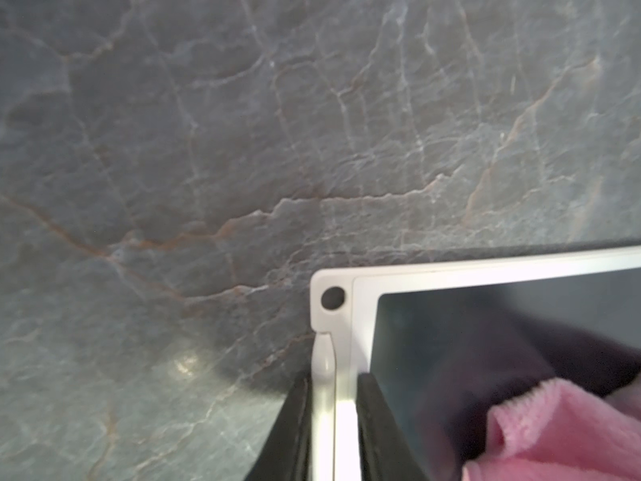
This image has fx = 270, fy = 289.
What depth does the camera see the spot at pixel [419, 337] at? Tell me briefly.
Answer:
That's 3.8 inches.
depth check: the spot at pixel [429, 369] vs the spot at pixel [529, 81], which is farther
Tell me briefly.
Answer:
The spot at pixel [429, 369] sits farther back.
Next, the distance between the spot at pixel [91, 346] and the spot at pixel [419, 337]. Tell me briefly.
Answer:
Estimated: 4.0 inches.
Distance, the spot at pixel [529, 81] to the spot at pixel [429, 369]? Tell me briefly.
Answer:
roughly 3.8 inches
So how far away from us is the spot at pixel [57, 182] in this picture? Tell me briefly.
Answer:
Its depth is about 2.6 inches.
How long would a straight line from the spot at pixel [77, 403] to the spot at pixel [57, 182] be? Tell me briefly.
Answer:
The distance is about 2.4 inches.
